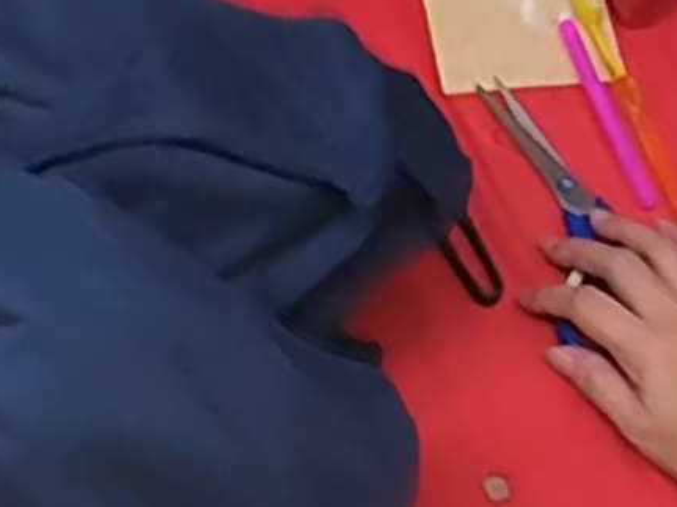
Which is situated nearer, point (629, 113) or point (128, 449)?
point (128, 449)

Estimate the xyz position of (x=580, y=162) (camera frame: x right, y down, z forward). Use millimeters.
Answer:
(130, -49, 615)

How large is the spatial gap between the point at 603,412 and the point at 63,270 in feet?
0.940

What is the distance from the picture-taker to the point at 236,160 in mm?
414

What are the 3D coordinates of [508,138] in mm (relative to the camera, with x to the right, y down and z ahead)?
(93, -63, 626)

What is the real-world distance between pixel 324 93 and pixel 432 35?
0.225 metres

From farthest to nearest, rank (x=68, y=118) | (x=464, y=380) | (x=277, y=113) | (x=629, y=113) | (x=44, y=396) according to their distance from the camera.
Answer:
(x=629, y=113)
(x=464, y=380)
(x=277, y=113)
(x=68, y=118)
(x=44, y=396)

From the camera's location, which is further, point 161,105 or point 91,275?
point 161,105

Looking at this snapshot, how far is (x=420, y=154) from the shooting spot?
0.470 metres

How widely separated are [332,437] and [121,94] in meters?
0.141

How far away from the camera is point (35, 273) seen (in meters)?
0.344

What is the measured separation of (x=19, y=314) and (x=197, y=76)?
13.4cm

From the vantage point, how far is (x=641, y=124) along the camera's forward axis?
2.074 feet

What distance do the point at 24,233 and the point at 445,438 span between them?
0.829 feet

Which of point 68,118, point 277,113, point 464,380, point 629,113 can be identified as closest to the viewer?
point 68,118

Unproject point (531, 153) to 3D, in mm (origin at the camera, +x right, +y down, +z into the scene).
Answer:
(105, -55, 620)

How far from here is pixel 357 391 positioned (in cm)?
42.2

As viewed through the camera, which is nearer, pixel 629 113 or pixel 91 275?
pixel 91 275

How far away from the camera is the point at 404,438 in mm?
433

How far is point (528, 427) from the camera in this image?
21.32 inches

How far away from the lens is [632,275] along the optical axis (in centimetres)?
54.2

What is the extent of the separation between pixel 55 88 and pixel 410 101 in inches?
6.20

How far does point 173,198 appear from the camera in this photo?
0.392 m
